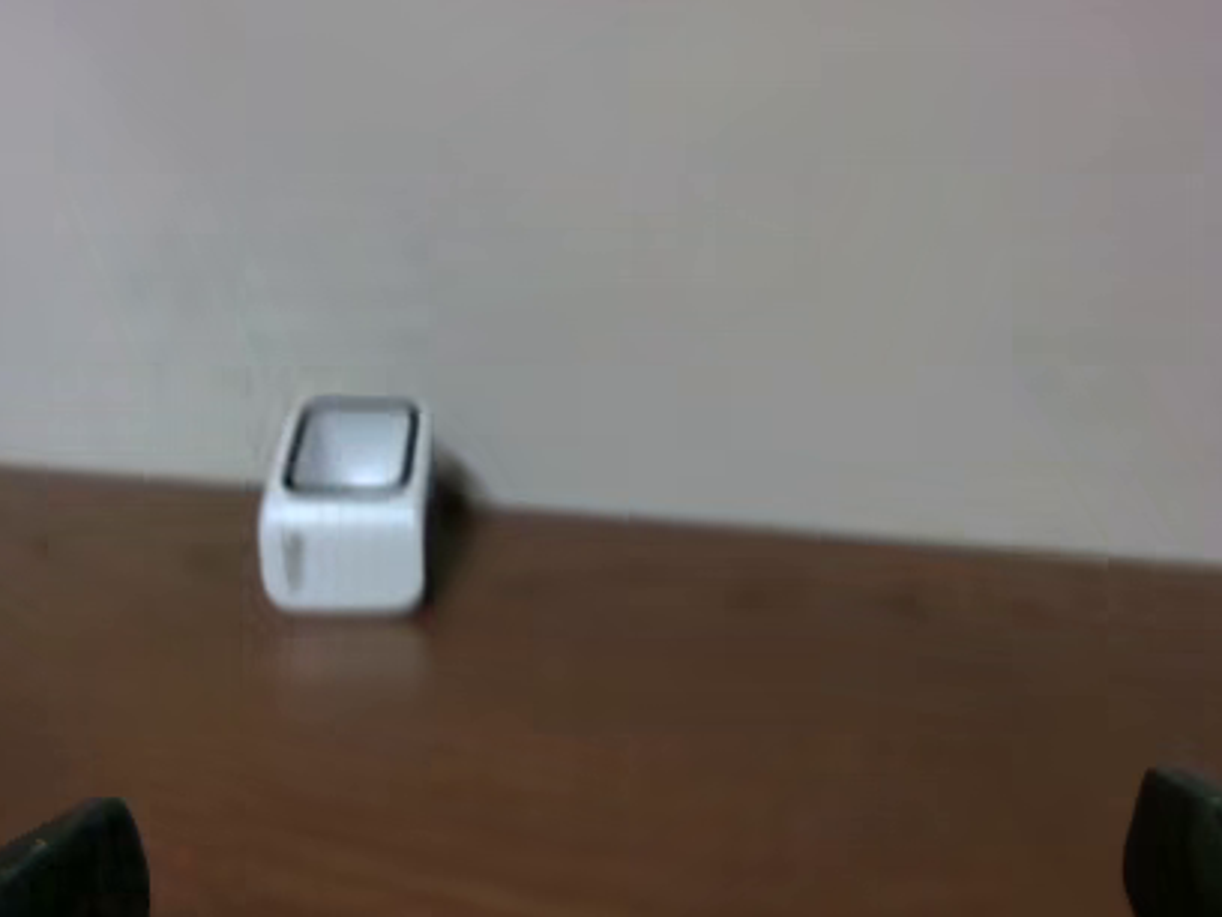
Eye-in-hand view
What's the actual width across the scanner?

3.6 inches.

